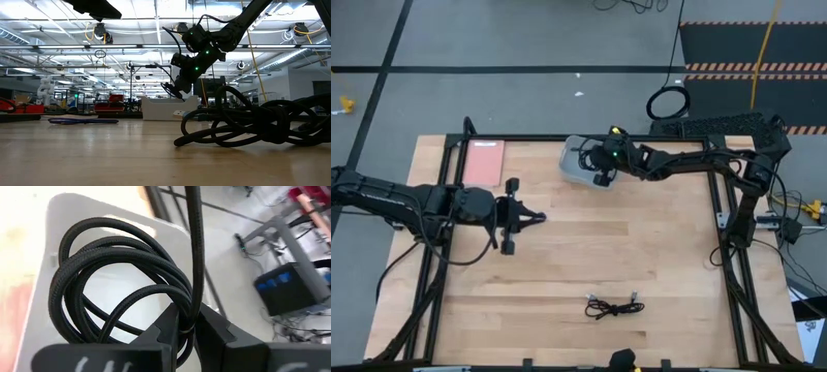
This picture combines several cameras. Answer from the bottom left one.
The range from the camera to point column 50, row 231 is 0.18 meters.
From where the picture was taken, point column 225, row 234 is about 2.29 meters away.
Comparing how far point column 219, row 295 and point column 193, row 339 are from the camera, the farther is point column 219, row 295.
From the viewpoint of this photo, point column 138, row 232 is 0.10 meters away.
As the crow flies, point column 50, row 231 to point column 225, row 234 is 2.37 meters.
